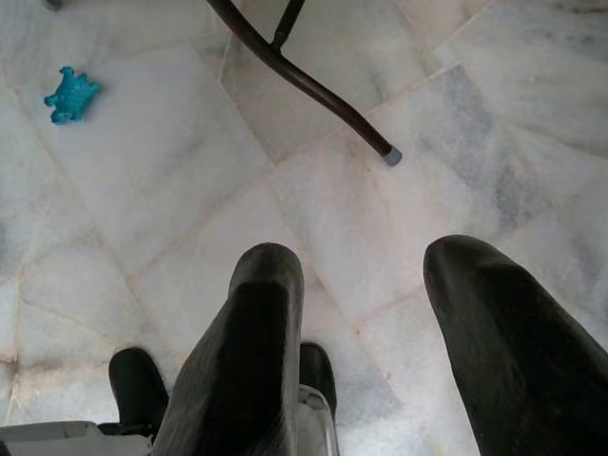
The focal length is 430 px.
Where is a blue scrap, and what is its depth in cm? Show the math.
Pixel: (74, 94)
Endpoints: (52, 121), (84, 74)
Apparent span = √((84 - 52)² + (121 - 74)²) = 57 px
Real span ≈ 9.4 cm
Distance = focal length × real span / apparent span = 430 × 9.4 / 57 = 70.9 cm
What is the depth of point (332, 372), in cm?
64.1
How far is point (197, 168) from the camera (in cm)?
68.5
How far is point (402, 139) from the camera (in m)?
0.68
